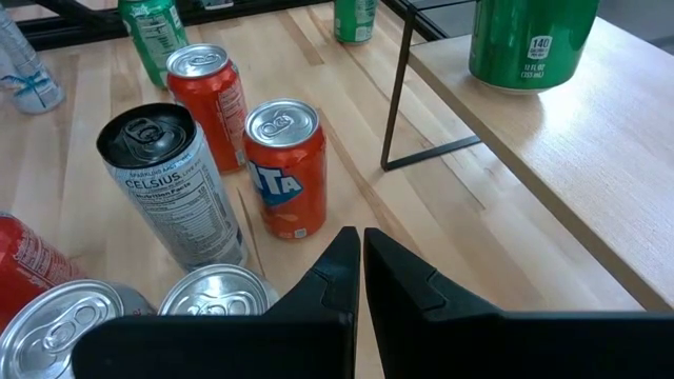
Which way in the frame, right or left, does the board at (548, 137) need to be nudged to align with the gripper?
left
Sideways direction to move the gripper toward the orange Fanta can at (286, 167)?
left
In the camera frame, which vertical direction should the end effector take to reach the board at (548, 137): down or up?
up
